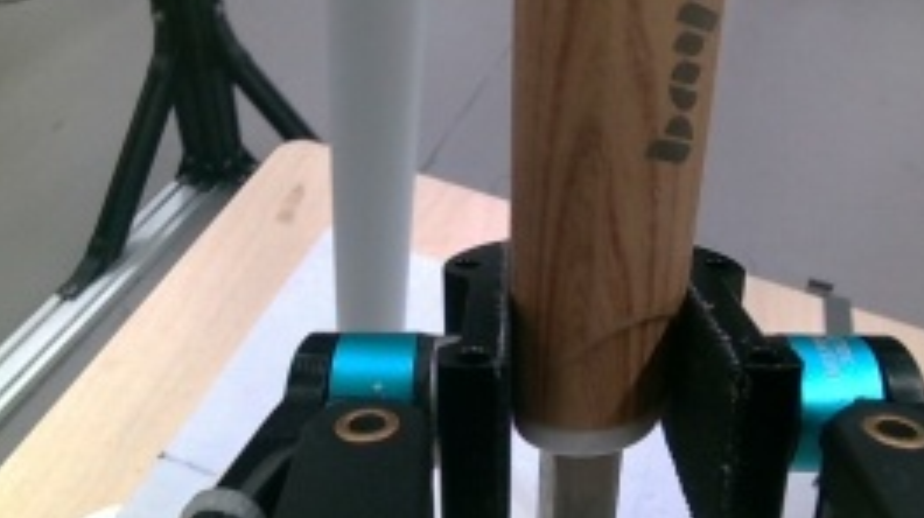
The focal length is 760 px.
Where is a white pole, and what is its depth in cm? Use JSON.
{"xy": [376, 82], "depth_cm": 16.0}
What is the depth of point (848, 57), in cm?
214.7
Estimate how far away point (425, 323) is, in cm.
48.4
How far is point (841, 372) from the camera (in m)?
0.084
